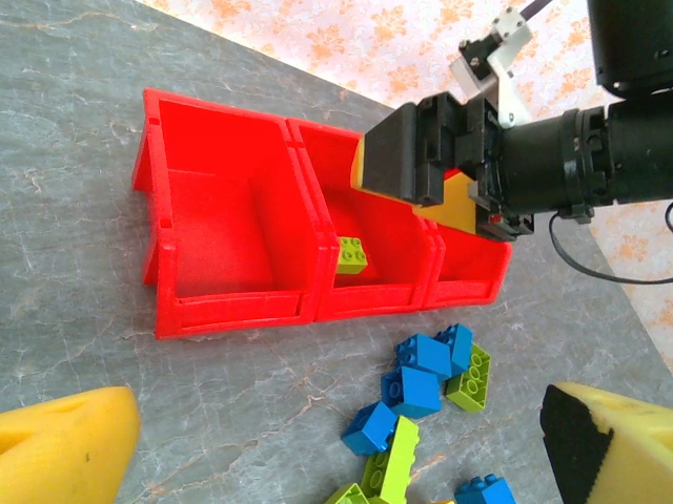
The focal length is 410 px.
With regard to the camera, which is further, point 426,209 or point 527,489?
point 527,489

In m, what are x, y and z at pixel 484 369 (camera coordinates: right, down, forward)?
(0.154, 0.117, 0.415)

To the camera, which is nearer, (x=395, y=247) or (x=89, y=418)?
(x=89, y=418)

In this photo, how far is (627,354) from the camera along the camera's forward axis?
621 mm

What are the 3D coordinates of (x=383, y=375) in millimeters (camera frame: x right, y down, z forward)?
(47, 111, 375)

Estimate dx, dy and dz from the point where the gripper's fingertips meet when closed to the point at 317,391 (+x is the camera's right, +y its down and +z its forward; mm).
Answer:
(-13, 77, 241)

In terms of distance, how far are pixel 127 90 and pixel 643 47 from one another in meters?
0.411

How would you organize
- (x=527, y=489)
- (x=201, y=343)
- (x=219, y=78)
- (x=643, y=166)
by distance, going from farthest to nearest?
(x=219, y=78) → (x=527, y=489) → (x=201, y=343) → (x=643, y=166)

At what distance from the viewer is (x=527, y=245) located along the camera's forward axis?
0.646 metres

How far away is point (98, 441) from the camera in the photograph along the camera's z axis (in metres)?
0.083

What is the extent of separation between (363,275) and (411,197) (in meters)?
0.196

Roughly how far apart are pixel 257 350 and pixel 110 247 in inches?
5.38

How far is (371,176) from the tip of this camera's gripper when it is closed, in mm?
185

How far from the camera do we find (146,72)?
1.410 ft

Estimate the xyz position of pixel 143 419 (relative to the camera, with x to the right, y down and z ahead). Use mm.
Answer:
(-120, 107, 263)

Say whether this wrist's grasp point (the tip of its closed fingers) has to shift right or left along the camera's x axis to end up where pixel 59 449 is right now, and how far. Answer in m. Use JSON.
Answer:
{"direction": "left", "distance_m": 0.049}

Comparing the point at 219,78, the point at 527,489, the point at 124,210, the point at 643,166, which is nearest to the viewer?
the point at 643,166

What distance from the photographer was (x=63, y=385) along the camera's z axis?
251 millimetres

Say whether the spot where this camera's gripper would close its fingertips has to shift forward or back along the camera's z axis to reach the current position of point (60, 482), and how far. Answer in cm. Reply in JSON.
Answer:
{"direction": "back", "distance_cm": 2.1}

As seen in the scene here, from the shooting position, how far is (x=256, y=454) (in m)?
0.286

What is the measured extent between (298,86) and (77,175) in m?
0.325

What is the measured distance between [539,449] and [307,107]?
482 millimetres

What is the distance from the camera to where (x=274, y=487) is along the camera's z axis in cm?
28.0

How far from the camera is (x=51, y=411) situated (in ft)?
0.263

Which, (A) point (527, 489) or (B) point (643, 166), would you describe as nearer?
(B) point (643, 166)

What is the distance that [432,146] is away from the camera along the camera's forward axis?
239mm

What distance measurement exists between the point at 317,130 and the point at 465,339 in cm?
24.9
